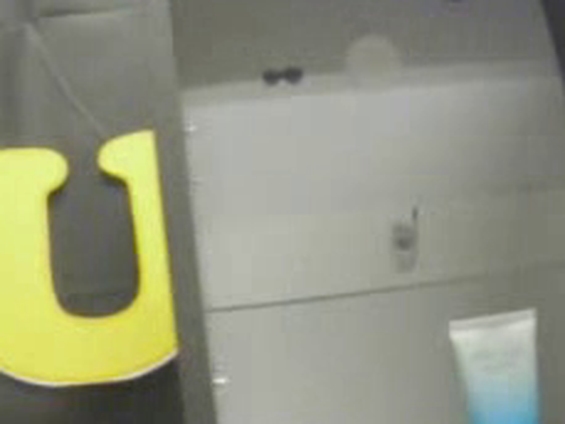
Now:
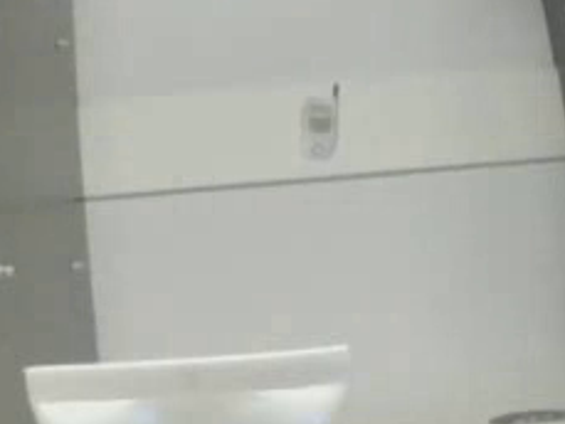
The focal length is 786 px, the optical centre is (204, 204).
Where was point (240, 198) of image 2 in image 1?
[344, 304]
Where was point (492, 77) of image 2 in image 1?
[538, 195]
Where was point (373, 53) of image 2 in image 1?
[444, 179]
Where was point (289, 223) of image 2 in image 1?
[384, 322]
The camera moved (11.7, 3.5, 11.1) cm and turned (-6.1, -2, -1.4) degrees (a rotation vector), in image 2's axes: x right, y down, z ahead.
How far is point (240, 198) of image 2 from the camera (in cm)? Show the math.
Match in image 1: (344, 304)
Lens distortion: too large to triangulate
Depth ≈ 56.6 cm
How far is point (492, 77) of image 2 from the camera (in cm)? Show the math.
Match in image 1: (538, 195)
Lens distortion: too large to triangulate
Depth ≈ 56.3 cm
